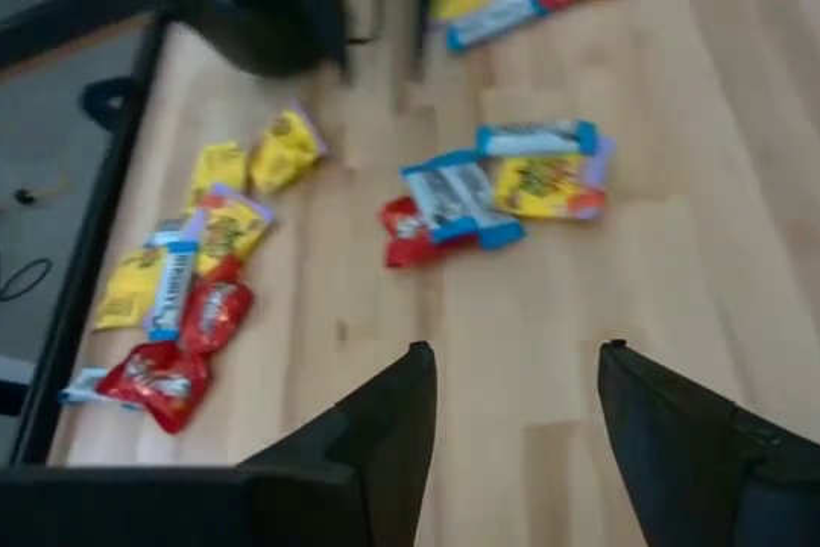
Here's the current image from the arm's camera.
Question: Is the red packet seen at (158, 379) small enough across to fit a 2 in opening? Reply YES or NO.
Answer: NO

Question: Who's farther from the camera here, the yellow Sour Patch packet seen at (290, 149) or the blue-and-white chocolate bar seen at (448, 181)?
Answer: The yellow Sour Patch packet

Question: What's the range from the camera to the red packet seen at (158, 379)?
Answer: 15.1 in

